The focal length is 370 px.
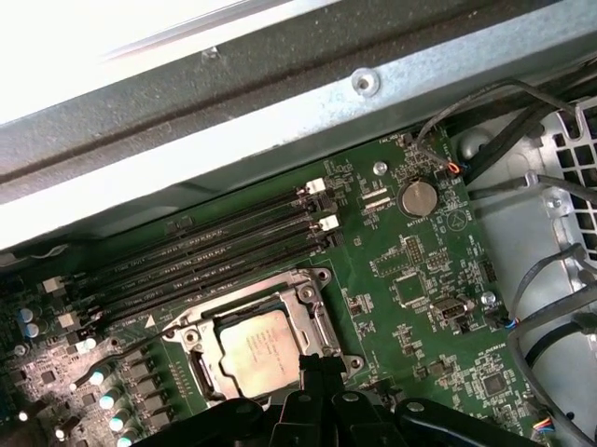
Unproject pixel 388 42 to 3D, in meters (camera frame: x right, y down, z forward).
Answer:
(0.015, -0.031, 0.062)

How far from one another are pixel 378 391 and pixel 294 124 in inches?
7.81

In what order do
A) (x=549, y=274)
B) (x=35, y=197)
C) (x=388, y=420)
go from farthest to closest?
(x=549, y=274)
(x=388, y=420)
(x=35, y=197)

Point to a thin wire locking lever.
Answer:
(141, 347)

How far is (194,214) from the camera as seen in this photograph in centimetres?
20.8

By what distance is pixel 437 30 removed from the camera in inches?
2.43

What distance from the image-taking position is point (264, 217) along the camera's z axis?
0.682 ft

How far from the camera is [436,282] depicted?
217mm

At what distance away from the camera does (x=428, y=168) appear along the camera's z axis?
21.3 cm

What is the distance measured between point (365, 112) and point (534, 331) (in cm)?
23.4

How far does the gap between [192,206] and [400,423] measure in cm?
15.2

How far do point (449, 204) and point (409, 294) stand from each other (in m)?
0.06

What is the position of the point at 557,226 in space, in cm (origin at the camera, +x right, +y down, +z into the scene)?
(16.5, -0.1, 23.2)

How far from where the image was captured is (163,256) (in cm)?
20.8

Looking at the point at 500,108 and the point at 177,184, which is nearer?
the point at 177,184

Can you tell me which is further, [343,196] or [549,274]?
[549,274]

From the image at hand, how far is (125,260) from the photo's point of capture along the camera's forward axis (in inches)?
8.19

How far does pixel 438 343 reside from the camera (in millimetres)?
219

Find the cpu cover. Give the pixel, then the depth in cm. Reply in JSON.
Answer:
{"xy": [312, 312], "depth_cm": 20.9}
